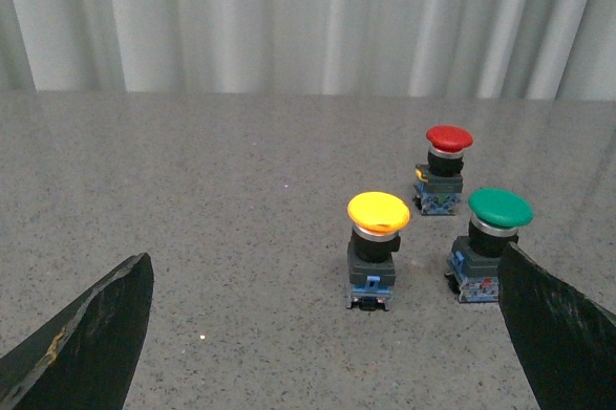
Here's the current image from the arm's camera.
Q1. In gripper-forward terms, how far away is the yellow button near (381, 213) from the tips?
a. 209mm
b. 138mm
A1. b.

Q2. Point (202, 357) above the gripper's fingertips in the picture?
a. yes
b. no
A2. b.

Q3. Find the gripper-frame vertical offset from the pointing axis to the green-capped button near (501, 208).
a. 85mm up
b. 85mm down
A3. b.

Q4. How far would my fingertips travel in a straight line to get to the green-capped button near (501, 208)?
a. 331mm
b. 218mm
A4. b.

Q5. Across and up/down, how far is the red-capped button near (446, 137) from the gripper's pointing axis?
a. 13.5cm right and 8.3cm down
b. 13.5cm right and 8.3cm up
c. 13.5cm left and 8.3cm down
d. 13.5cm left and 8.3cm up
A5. a.

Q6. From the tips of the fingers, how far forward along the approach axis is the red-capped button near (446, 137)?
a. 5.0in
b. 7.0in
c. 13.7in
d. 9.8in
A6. d.

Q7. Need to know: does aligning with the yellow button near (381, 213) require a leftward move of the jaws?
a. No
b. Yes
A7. a.

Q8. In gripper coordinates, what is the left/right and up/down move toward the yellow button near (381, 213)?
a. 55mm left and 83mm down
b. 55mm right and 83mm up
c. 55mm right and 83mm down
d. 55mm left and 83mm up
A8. c.

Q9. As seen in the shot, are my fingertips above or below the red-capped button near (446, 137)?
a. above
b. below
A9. b.

